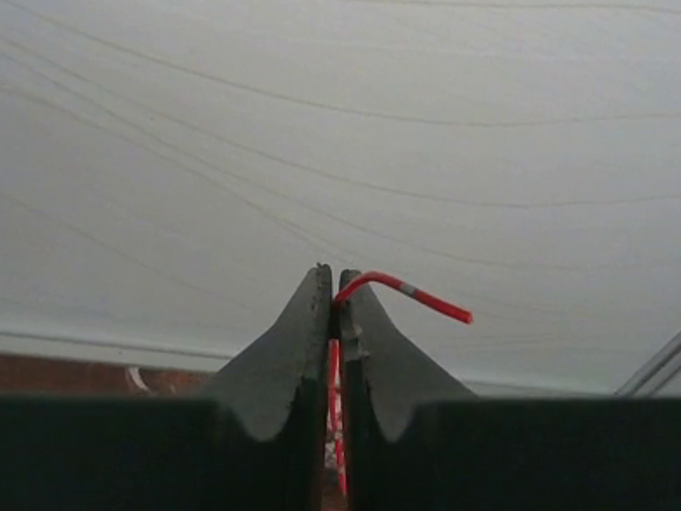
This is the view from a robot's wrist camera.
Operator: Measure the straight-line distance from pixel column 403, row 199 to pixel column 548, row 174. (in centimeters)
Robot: 14.6
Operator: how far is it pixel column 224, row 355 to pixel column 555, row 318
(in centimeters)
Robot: 39.8
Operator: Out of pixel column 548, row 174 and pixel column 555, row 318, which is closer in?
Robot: pixel column 548, row 174
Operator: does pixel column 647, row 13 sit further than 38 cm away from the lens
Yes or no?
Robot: Yes.
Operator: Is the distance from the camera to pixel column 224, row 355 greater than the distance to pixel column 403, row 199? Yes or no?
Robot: Yes.
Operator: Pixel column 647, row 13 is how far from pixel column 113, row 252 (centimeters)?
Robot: 50.7
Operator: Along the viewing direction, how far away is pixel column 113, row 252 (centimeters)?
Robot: 61.3
